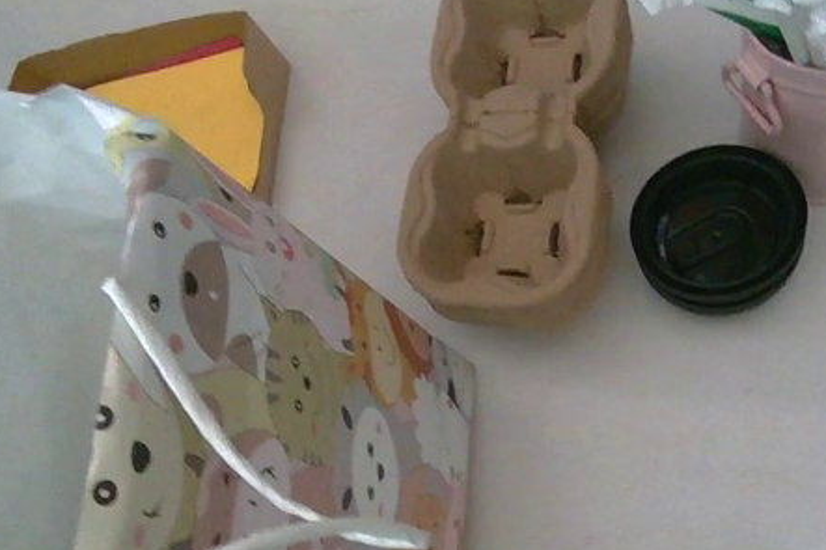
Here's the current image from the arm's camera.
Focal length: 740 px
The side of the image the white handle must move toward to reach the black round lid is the right.
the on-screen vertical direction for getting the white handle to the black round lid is up
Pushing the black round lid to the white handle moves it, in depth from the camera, closer
